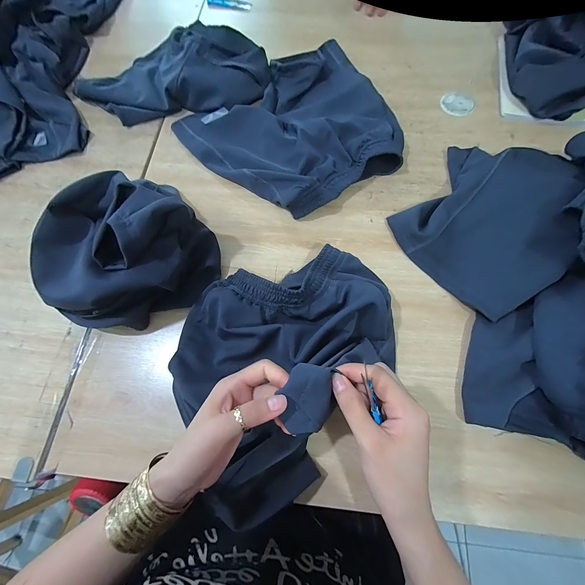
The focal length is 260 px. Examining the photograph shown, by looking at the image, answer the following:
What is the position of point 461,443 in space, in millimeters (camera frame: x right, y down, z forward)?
(212, 189, 331)

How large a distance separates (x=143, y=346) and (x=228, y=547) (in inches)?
10.78

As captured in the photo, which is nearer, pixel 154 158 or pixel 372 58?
pixel 154 158

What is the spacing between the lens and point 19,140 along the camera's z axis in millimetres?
510

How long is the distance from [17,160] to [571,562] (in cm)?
189.7

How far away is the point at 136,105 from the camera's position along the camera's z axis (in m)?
0.53

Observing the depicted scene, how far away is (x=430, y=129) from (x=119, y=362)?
678 millimetres

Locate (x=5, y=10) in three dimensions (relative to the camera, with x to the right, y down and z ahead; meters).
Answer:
(-0.574, -0.565, 0.529)

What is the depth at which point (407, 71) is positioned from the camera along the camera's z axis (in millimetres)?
564

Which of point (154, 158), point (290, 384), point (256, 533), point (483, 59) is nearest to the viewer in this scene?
point (290, 384)

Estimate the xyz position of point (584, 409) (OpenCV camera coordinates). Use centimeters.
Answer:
(32.8, 13.1, 29.7)

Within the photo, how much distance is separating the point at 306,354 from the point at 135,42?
916 mm

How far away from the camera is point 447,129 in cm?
50.6

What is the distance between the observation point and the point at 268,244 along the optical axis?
1.457ft

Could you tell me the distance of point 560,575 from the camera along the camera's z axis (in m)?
0.88

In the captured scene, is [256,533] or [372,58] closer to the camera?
[256,533]

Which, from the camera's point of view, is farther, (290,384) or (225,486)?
(225,486)

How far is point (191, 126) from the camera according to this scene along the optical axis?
51.2 centimetres

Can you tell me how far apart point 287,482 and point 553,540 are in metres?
1.27

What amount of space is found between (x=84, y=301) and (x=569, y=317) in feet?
1.93

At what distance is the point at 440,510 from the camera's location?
12.39 inches

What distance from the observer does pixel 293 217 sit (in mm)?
456

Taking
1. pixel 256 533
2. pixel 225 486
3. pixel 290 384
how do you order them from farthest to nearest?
pixel 256 533 → pixel 225 486 → pixel 290 384
